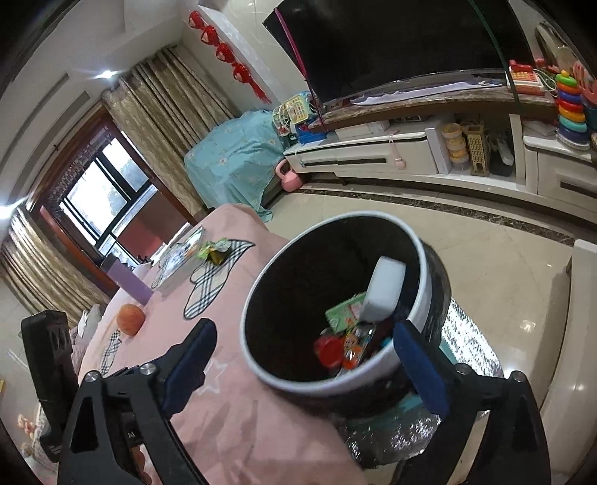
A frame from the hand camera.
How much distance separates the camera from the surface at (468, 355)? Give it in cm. 31.1
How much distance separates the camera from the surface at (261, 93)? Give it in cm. 155.9
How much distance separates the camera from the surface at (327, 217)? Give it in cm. 130.3
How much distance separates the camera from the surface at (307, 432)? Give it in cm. 16.2
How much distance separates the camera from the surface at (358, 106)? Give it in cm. 97.1
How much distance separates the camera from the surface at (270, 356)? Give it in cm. 22.5
